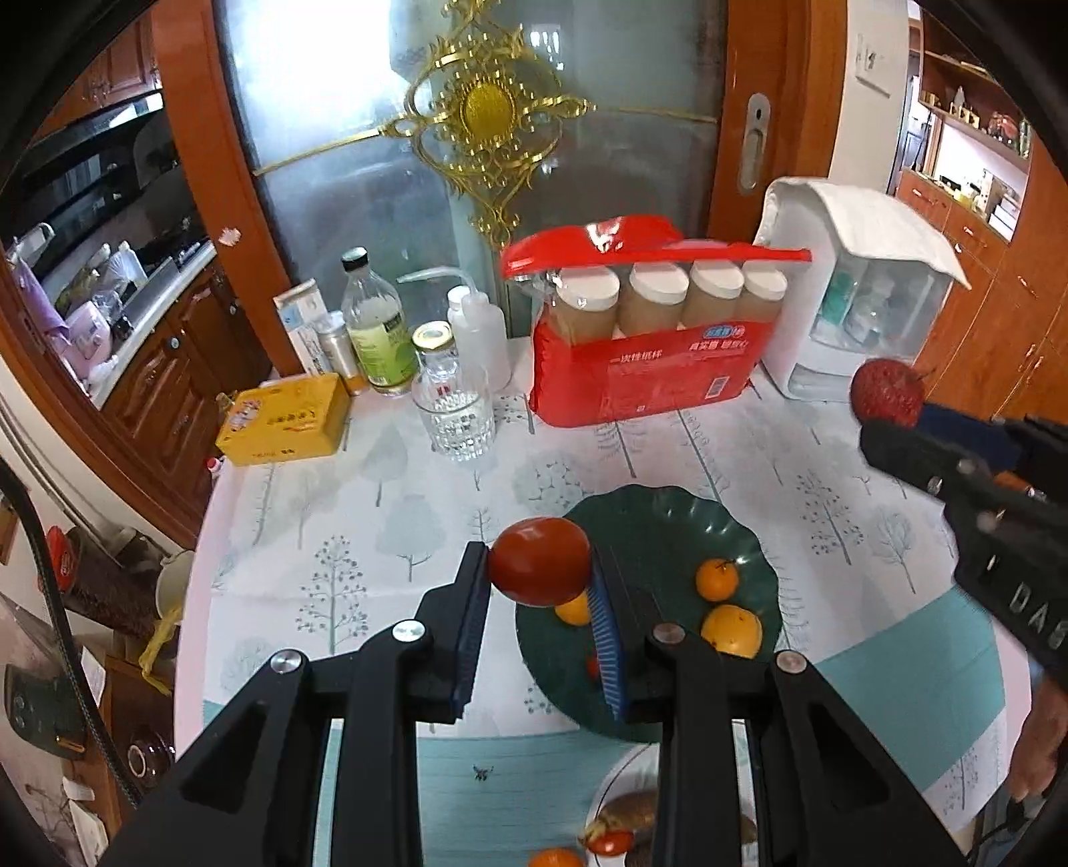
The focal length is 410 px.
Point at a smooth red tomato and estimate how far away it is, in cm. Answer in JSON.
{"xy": [539, 561], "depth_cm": 10.9}
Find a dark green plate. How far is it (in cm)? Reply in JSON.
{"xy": [661, 534], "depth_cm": 38.0}
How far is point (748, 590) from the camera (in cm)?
33.0
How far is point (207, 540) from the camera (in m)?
0.399
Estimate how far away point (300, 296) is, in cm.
47.1
